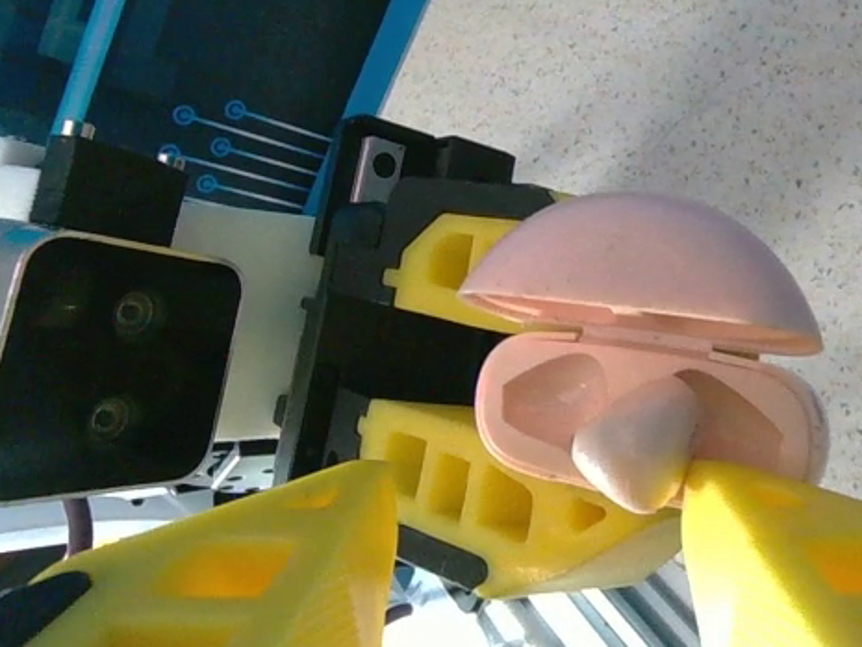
Operator: If the goal is to get the lid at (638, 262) farther from the photo's vertical midline, should I tap its left or right side?
A) left
B) right
Robot: A
Operator: Moving sideways, through which edge could the lid leave the frame only after the longer trip: right or left?
A) left
B) right
Robot: A
